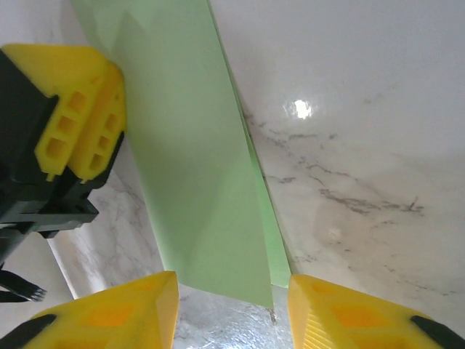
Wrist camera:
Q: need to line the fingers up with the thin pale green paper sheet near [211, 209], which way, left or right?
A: Left
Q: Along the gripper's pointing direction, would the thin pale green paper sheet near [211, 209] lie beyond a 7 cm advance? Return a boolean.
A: False
